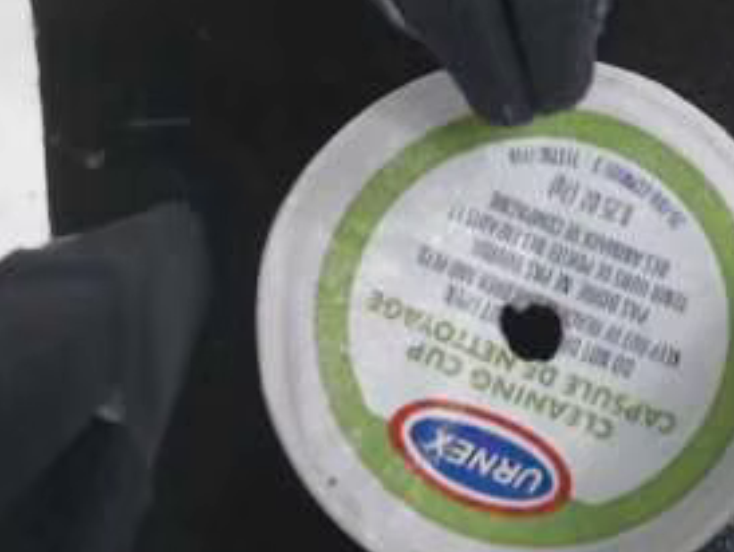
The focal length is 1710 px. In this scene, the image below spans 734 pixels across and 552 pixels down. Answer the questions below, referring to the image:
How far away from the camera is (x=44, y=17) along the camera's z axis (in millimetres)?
211

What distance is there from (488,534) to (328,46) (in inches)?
3.07

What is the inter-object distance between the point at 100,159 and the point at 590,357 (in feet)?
0.267

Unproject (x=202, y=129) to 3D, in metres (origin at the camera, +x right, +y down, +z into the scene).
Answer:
(-0.020, -0.017, 0.206)

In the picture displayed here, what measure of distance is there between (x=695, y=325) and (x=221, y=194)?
0.253ft

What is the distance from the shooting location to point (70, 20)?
21.1 centimetres

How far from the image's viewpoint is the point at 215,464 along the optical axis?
0.196 m

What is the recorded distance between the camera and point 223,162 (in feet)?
0.671

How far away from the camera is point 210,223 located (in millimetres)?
203

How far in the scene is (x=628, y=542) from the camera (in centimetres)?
14.6

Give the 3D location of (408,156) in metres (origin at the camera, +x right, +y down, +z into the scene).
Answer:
(0.004, -0.010, 0.147)

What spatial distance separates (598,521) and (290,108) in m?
0.077

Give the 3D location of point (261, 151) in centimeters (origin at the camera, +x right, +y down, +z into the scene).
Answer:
(-1.3, -1.5, 20.4)

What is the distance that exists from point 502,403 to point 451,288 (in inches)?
0.43

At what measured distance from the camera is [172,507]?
0.196 metres

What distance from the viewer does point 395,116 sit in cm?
14.8

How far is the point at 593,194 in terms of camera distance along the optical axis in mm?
140
